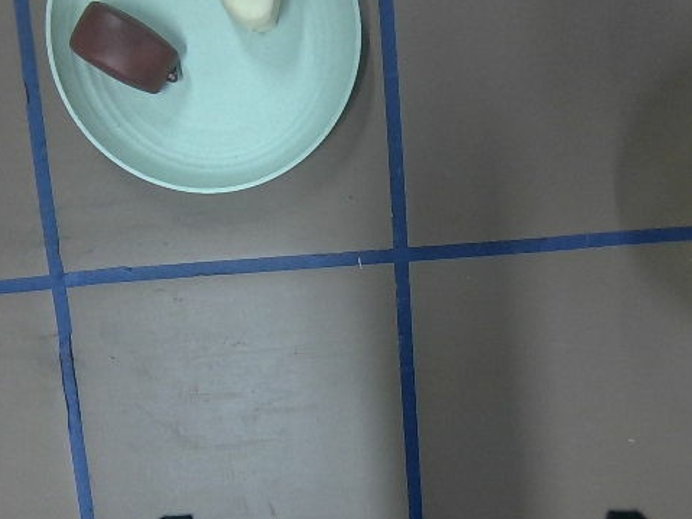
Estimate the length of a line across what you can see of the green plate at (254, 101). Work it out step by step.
Real span ≈ 19.6 cm
Edge pixels: (51, 65), (357, 65)
Span in pixels = 357 − 51 = 306 px
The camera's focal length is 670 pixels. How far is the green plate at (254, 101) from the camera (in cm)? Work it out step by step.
Depth = focal length × real span ÷ span in pixels = 670 × 19.6 ÷ 306 = 42.9 cm
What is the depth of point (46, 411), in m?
0.482
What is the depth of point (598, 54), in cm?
45.0
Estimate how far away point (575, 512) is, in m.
0.494
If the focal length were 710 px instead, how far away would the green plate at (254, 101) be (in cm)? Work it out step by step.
Depth = focal length × real span ÷ span in pixels = 710 × 19.6 ÷ 306 = 45.5 cm
